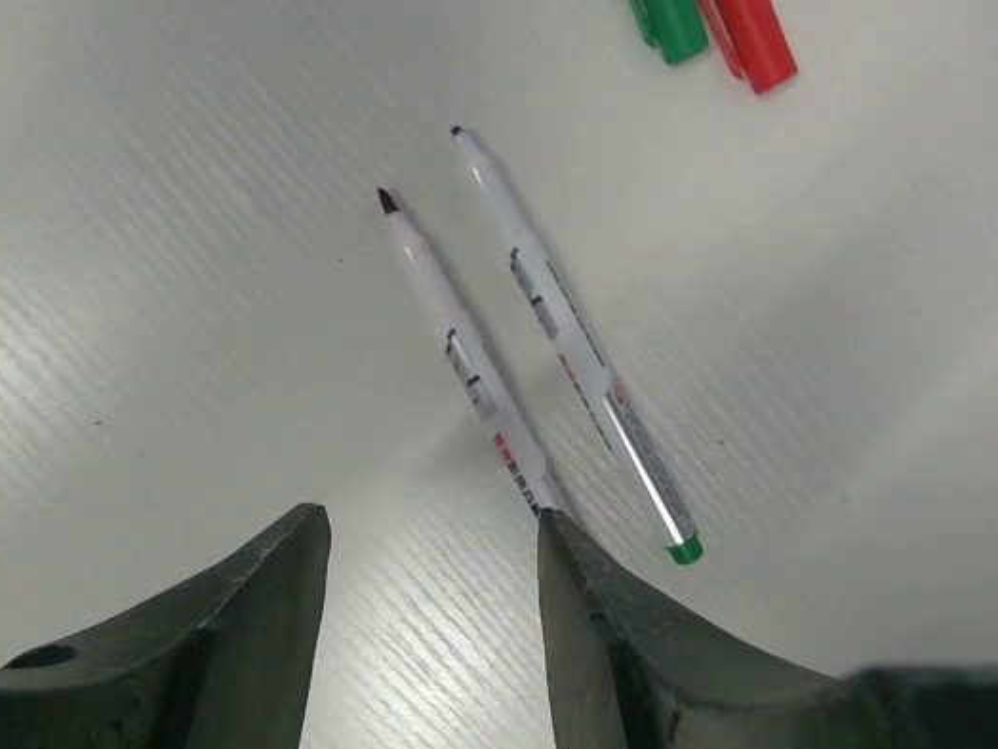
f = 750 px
the on-screen vertical direction for getting the green cap located at x=686, y=551 to the pen located at x=589, y=370 is up
To come in line with the gripper, the green cap located at x=686, y=551 has to travel across the image to the left.
Horizontally, the gripper falls on this side of the pen located at x=589, y=370 in the photo: left
